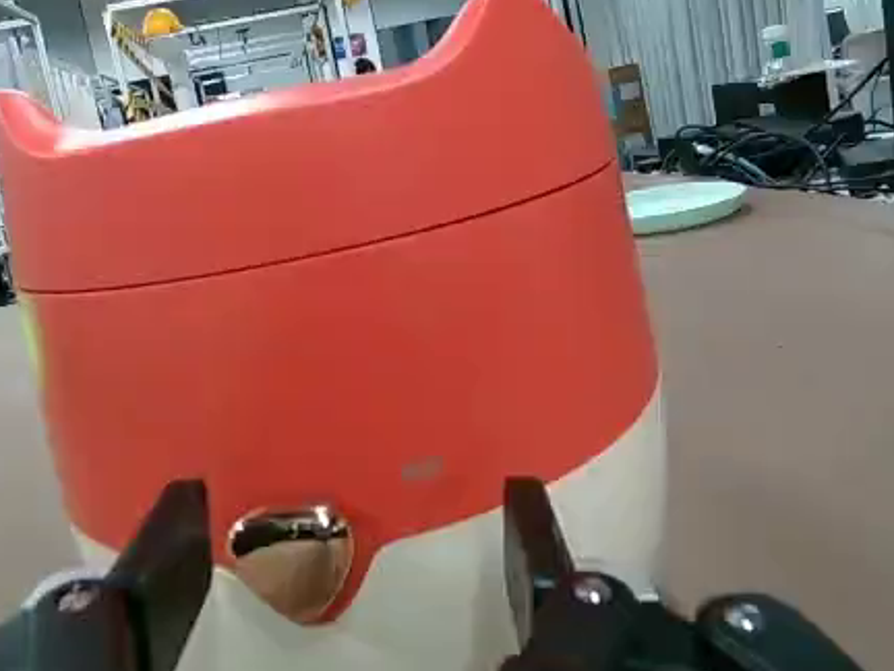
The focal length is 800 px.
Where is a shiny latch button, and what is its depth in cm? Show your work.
Pixel: (288, 549)
Edge pixels: (236, 574), (353, 558)
Span in the image = √((353 - 236)² + (574 - 558)²) = 118 px
Real span ≈ 2.5 cm
Distance from the camera = focal length × real span / span in the image = 800 × 2.5 / 118 = 16.9 cm
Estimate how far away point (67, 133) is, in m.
0.185
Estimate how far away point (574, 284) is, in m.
0.183
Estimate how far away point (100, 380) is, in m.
0.178
